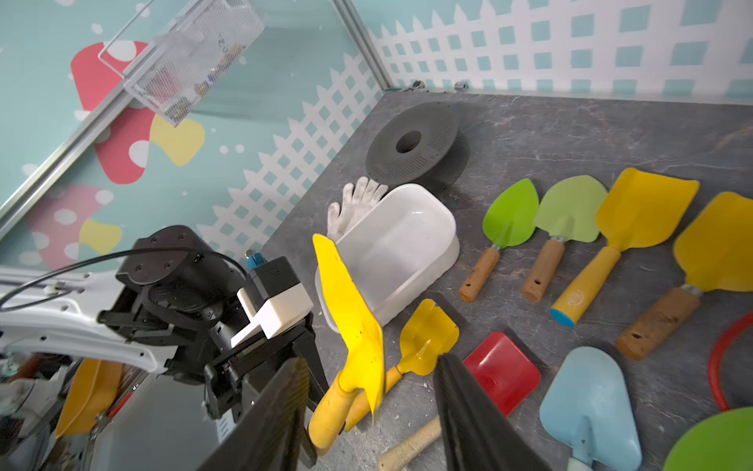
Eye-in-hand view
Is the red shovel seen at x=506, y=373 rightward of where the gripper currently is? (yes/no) yes
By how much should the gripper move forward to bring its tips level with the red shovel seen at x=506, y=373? approximately 14.1 centimetres
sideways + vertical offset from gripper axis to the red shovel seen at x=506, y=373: right 15.5 centimetres, down 18.9 centimetres
